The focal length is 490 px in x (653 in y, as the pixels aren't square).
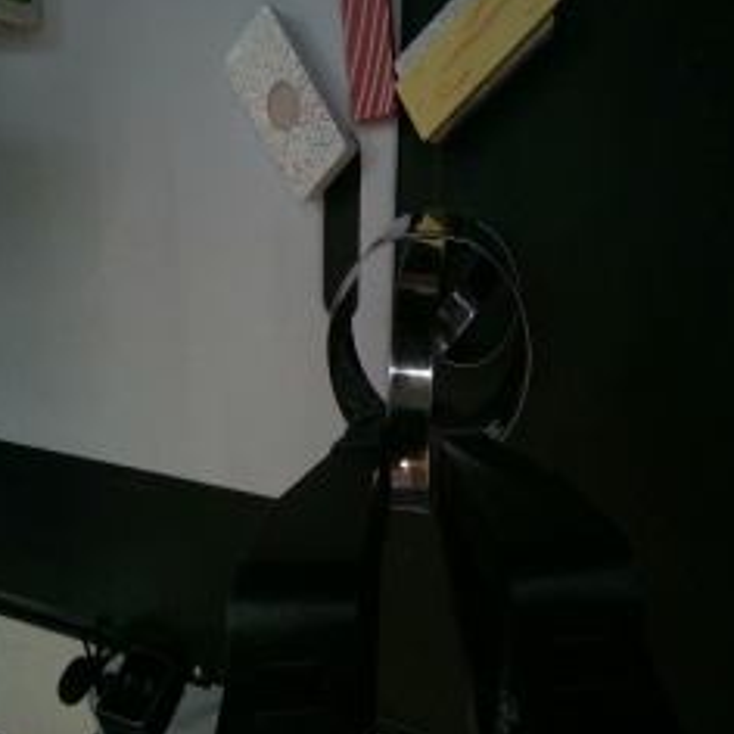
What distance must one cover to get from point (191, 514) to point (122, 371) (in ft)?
0.296

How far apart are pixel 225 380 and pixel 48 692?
1.052ft

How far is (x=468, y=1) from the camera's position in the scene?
0.210 metres

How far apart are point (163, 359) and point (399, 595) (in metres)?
0.196

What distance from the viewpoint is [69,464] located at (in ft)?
1.263

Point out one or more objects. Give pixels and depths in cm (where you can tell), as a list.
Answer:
- white board [138,250]: 32.5 cm
- cookie cutter [349,306]
- yellow block [480,48]: 21.0 cm

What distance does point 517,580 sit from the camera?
0.071 meters

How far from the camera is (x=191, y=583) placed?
1.206ft

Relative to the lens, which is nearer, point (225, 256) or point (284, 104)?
point (284, 104)

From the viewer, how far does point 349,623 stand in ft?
0.236

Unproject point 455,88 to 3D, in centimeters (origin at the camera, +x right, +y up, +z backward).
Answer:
(4.0, 9.3, -21.6)

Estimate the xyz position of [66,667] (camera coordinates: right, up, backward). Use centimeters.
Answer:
(-24.2, -18.2, -39.8)

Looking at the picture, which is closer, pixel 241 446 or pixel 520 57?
pixel 520 57

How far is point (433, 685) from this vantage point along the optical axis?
31.3 cm

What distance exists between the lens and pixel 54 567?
416 millimetres

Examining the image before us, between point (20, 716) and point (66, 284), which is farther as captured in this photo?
point (20, 716)

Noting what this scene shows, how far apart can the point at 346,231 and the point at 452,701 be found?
0.231 metres

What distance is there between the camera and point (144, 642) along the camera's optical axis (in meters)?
0.396
